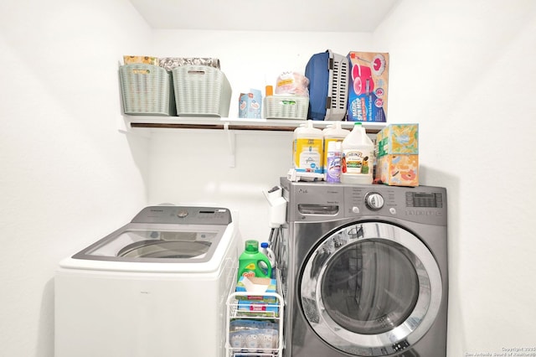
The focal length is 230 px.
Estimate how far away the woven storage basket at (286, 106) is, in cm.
145.7
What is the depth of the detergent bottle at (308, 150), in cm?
126.4
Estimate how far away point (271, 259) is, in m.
1.537
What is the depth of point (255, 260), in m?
1.465
